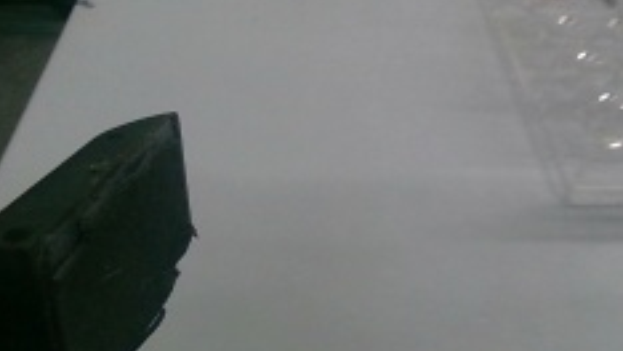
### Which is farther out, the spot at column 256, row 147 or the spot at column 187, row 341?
the spot at column 256, row 147

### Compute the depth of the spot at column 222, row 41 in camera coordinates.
25.6 cm

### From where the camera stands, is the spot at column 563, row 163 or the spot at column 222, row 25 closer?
the spot at column 563, row 163

